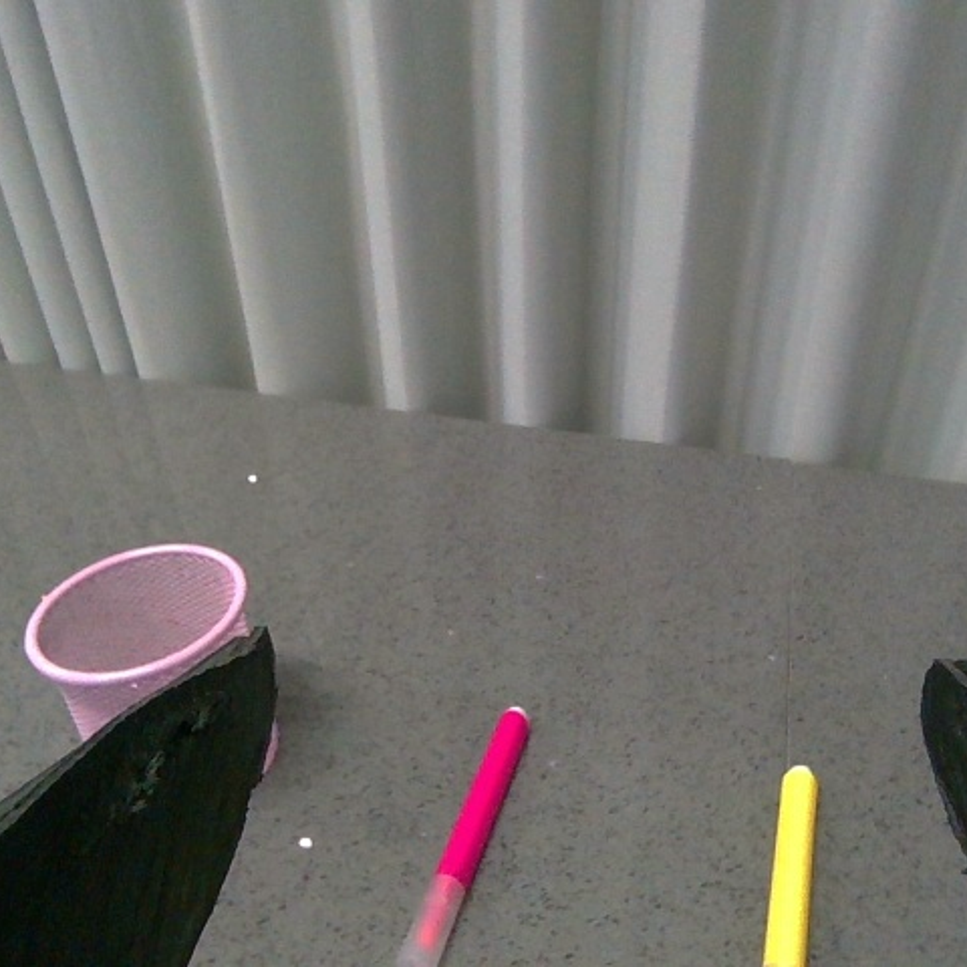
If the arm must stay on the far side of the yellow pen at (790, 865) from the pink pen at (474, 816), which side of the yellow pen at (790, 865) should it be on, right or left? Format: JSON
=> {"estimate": "right"}
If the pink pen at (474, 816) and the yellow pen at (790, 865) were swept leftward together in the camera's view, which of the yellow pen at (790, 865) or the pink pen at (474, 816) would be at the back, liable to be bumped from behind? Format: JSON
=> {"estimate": "the yellow pen"}
